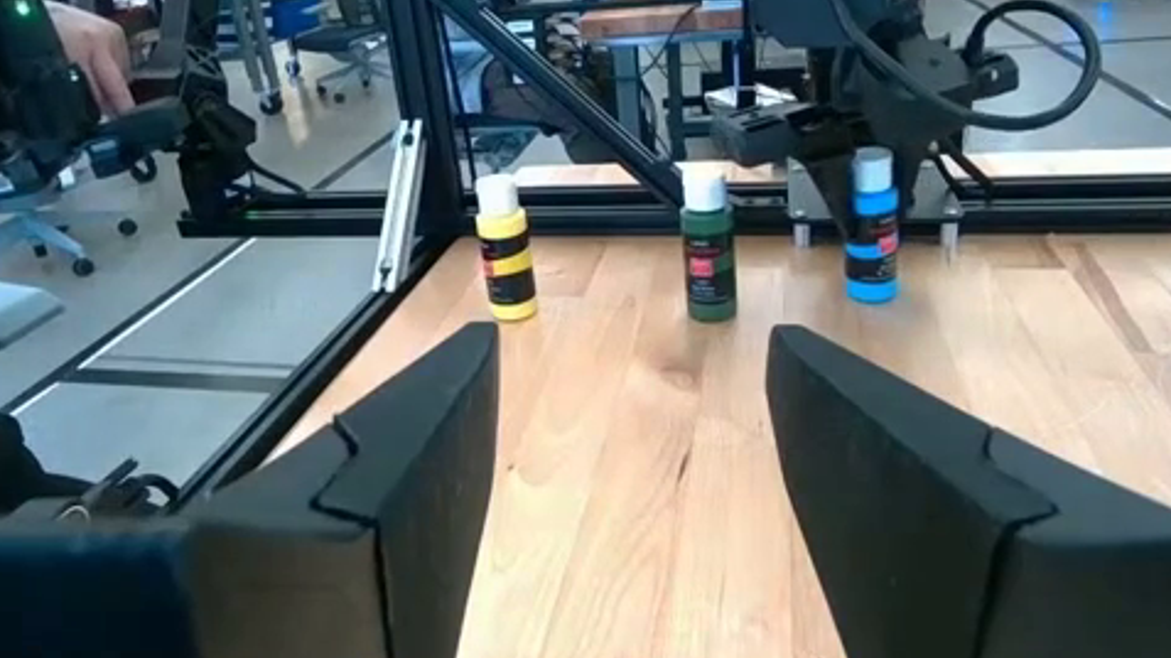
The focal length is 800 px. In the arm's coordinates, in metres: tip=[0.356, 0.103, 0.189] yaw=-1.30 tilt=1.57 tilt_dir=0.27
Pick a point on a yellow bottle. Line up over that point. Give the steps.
Yellow bottle: pixel (504, 219)
Where the gripper would land: below the picture
Gap right in the picture: about -0.069 m
Gap up in the picture: about 0.404 m
Picture right, in the arm's axes = (cos(yaw), sin(yaw)) = (cos(-1.30), sin(-1.30)) = (0.267, -0.964)
Picture up, in the arm's axes = (-sin(yaw), cos(yaw)) = (0.964, 0.267)
Move = gap right * picture right + gap up * picture up = -0.069 * (0.267, -0.964) + 0.404 * (0.964, 0.267) = (0.371, 0.174) m
New position = tip + move = (0.356, 0.103) + (0.371, 0.174) = (0.727, 0.277) m
Length of the move = sqrt(0.371^2 + 0.174^2) = 0.410 m
Already lined up (within 0.02 m)? 0.410 >= 0.02, so no
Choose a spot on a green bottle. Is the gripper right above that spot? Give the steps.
Green bottle: pixel (705, 217)
Where the gripper would land: below the picture
Gap right in the picture: about 0.061 m
Gap up in the picture: about 0.375 m
Picture right, in the arm's axes = (cos(yaw), sin(yaw)) = (cos(-1.30), sin(-1.30)) = (0.267, -0.964)
Picture up, in the arm's axes = (-sin(yaw), cos(yaw)) = (0.964, 0.267)
Move = gap right * picture right + gap up * picture up = 0.061 * (0.267, -0.964) + 0.375 * (0.964, 0.267) = (0.378, 0.041) m
New position = tip + move = (0.356, 0.103) + (0.378, 0.041) = (0.734, 0.144) m
Length of the move = sqrt(0.378^2 + 0.041^2) = 0.380 m
Lined up (within 0.02 m)? 0.380 >= 0.02, so no
